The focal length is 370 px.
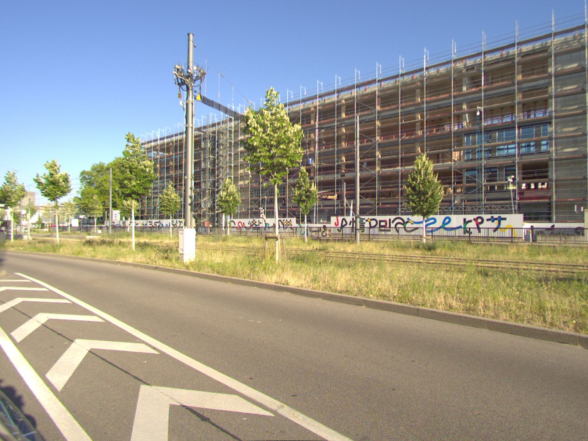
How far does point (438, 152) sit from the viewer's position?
42385 millimetres

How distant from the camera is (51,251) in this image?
22.1 meters

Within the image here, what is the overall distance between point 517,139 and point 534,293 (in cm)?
3771

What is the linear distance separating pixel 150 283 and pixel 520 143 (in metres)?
40.1

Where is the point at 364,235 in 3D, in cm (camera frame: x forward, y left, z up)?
(4204, -804, -160)

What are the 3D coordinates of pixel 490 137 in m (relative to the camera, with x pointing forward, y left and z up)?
(40.38, -21.50, 8.88)

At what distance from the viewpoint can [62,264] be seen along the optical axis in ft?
49.2

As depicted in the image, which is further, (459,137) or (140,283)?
(459,137)

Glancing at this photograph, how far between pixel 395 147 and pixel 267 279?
4283cm

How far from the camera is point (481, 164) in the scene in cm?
3944

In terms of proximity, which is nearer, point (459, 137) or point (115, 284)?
point (115, 284)

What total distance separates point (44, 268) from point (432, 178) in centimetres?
2170

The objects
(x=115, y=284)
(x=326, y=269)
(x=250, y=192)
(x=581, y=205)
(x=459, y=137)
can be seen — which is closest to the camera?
(x=115, y=284)

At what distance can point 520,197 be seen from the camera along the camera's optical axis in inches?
1522

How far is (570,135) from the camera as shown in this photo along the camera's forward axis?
34.8 meters

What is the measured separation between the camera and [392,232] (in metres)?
39.9

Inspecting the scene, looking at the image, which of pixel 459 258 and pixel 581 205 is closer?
pixel 459 258

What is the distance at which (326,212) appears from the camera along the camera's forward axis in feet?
175

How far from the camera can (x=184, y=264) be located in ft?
41.3

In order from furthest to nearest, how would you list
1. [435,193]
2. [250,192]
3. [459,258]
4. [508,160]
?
[250,192] → [508,160] → [435,193] → [459,258]

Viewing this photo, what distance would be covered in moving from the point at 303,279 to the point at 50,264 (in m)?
12.1

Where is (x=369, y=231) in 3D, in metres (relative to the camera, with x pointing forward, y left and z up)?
(41.71, -8.51, -1.20)

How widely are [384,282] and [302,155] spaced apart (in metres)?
5.98
